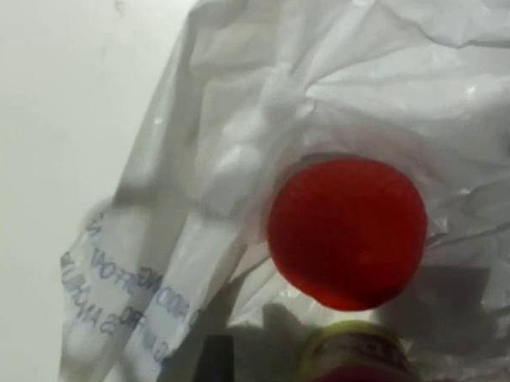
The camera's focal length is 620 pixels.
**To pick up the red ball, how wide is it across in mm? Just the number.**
44

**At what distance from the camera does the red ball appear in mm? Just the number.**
164

